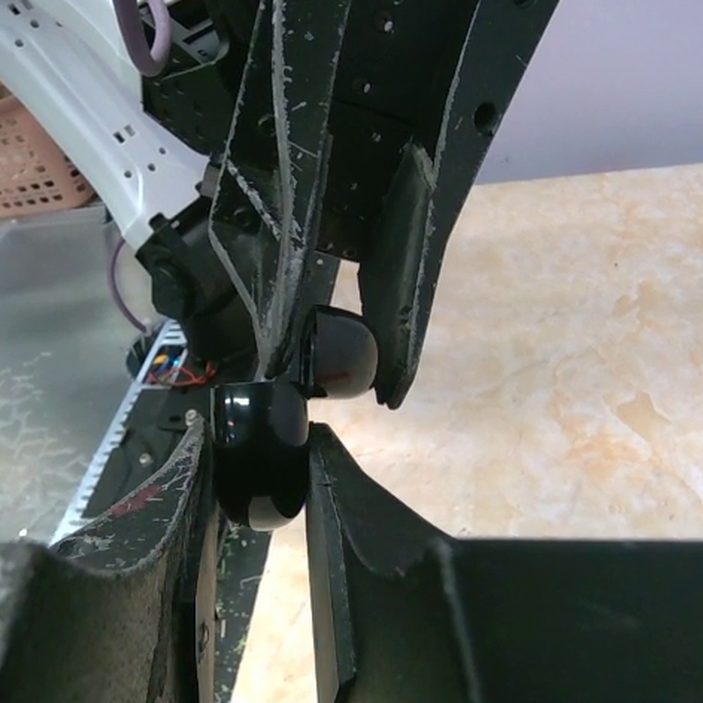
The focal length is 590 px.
> distance from fingertips to the case located at column 258, row 450? Measure in cm. Tell me briefly.
Roughly 3.7 centimeters.
